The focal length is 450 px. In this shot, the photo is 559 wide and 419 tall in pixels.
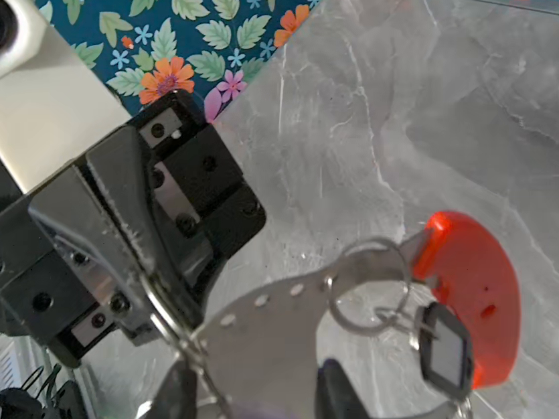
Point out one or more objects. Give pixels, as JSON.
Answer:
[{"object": "black-framed tag", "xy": [444, 353]}]

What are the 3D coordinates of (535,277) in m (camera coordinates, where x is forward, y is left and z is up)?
(0.425, -0.221, -0.050)

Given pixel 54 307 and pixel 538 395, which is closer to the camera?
pixel 54 307

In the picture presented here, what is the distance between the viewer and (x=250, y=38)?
801 mm

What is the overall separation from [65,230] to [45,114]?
4.5 centimetres

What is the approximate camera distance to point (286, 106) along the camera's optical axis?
0.68 m

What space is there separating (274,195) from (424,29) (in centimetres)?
30.3

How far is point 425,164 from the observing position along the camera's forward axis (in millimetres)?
523

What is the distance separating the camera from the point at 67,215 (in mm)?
142

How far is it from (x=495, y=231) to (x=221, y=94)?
20.90 inches

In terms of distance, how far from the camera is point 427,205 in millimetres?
501

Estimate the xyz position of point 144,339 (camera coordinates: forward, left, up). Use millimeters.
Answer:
(170, 49, -42)

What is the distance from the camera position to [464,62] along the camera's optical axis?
560 mm

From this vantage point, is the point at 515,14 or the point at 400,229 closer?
the point at 400,229

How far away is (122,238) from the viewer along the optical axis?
4.99 inches

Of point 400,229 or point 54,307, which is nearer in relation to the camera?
point 54,307

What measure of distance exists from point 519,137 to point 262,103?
1.217 ft

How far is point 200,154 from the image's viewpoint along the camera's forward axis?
7.55 inches
